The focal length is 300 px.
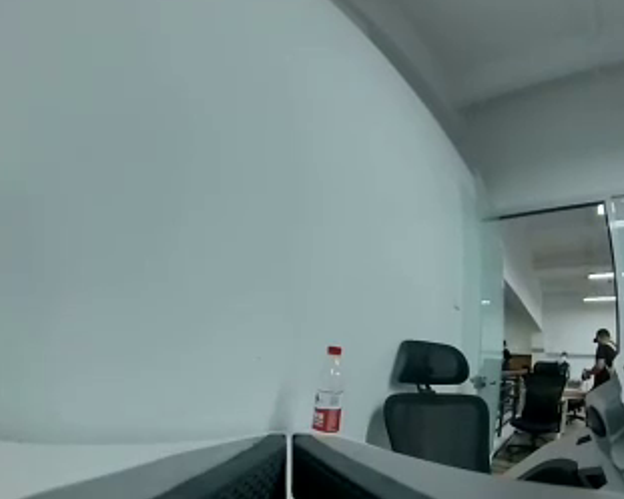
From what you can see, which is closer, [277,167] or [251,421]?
[251,421]

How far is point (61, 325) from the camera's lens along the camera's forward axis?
0.39 m

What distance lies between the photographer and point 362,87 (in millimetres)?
1187

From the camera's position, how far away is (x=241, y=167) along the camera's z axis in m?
0.70

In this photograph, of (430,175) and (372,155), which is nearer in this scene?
(372,155)

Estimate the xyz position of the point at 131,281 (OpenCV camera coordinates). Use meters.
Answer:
(-0.323, 0.052, 0.486)

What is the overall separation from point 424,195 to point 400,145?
0.28 meters

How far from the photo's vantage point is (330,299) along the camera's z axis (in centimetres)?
85.7

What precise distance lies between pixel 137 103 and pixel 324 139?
56.1 cm

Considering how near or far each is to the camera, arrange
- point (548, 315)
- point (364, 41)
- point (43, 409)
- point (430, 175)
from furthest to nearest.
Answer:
point (548, 315)
point (430, 175)
point (364, 41)
point (43, 409)

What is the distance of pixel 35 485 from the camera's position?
0.21 metres

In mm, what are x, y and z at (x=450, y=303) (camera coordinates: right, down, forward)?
(753, 280, 1557)

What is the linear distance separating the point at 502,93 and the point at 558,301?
6.06 meters

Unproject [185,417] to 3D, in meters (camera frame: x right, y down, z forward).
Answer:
(-0.248, 0.329, 0.507)

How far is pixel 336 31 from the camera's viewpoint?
3.719 feet

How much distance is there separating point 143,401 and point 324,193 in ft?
2.35

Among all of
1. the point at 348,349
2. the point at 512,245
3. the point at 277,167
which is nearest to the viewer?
the point at 277,167

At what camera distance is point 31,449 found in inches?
10.96

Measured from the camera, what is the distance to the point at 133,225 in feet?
1.66

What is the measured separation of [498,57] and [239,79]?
101.96 inches

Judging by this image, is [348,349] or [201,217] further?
[348,349]

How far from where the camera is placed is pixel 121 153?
1.660 ft

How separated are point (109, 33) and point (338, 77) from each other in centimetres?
78.4
